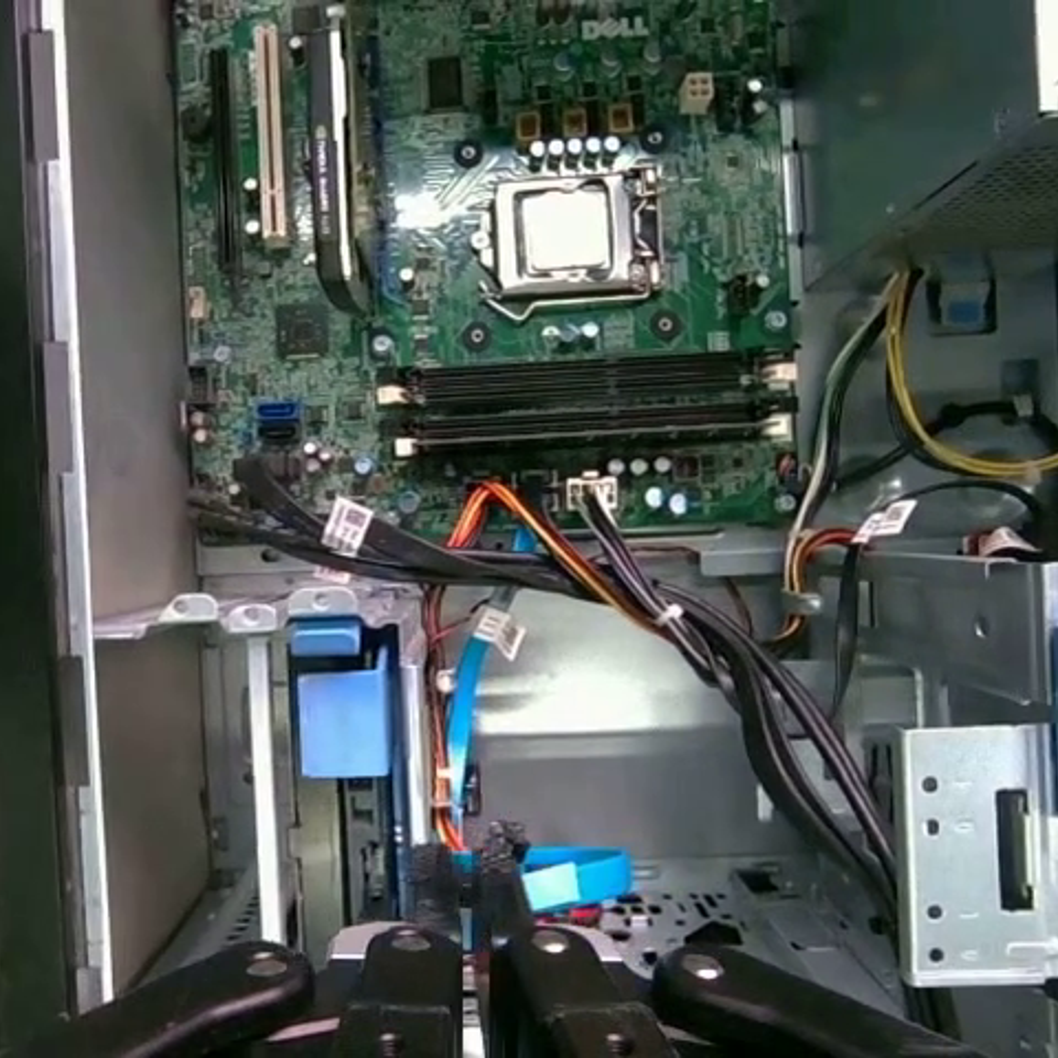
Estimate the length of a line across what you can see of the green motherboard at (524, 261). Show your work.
True size ≈ 24.3 cm
Endpoints: (186, 271), (785, 255)
Apparent size = √((785 - 186)² + (271 - 255)²) = 599 px
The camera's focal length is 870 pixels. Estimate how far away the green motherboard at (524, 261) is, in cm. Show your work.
Depth = focal length · true size / apparent size = 870 · 24.3 / 599 = 35.3 cm
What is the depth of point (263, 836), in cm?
22.1
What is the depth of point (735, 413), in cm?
33.9
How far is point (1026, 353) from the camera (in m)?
0.347
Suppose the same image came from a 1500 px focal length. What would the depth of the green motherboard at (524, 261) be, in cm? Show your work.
Depth = focal length · true size / apparent size = 1500 · 24.3 / 599 = 60.9 cm
